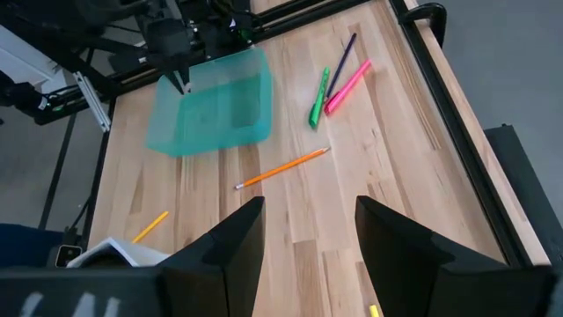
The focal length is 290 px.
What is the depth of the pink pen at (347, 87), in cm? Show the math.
True size ~ 13.6 cm
Edges: (325, 112), (371, 62)
Apparent size = sqrt((371 - 325)**2 + (112 - 62)**2) = 68 px
Distance = focal length * true size / apparent size = 290 * 13.6 / 68 = 58.0 cm
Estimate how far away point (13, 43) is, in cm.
229.6
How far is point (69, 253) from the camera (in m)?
0.53
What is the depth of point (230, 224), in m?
0.08
